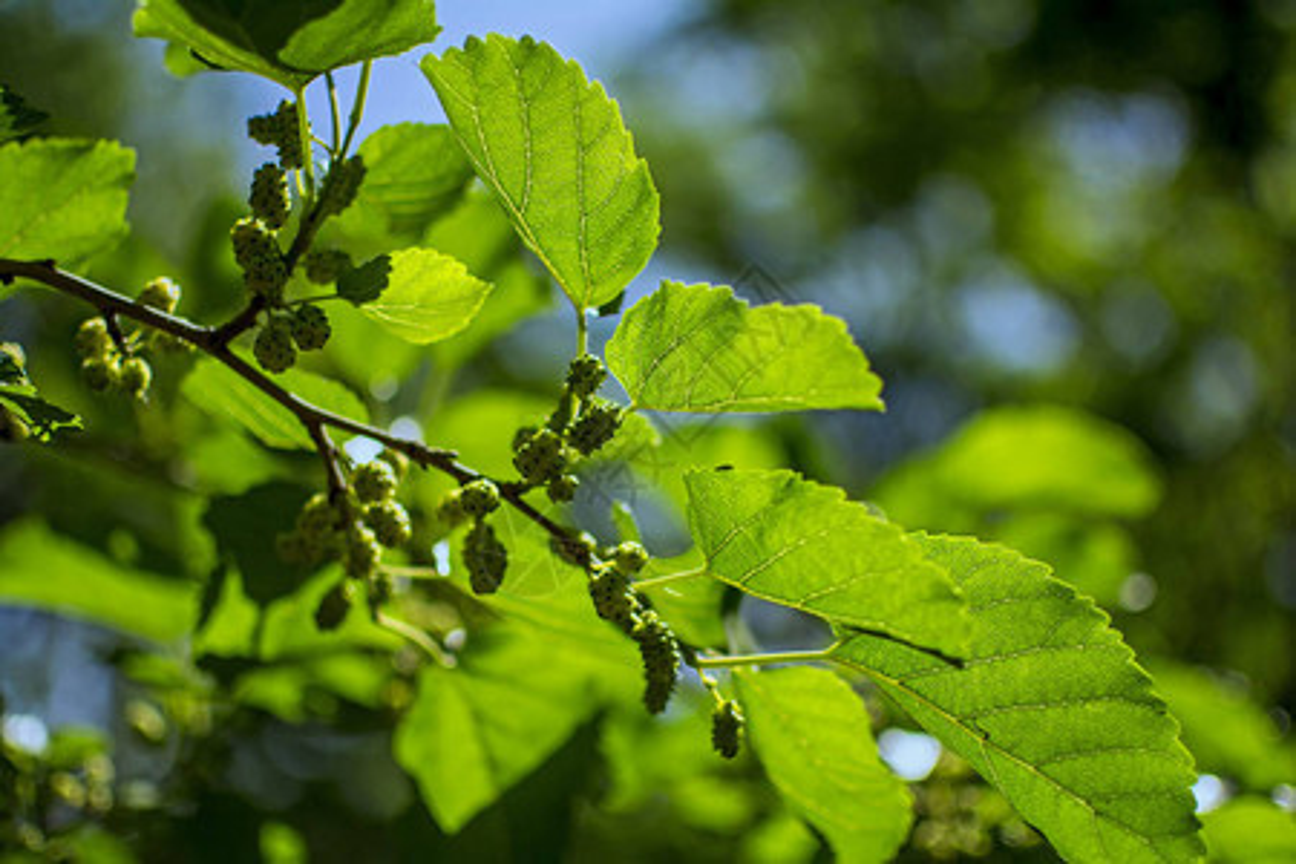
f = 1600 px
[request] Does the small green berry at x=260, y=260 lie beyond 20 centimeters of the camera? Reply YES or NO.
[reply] YES
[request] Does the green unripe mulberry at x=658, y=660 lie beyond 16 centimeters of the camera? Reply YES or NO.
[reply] YES
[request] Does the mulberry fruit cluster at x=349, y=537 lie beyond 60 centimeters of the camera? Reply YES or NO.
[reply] NO
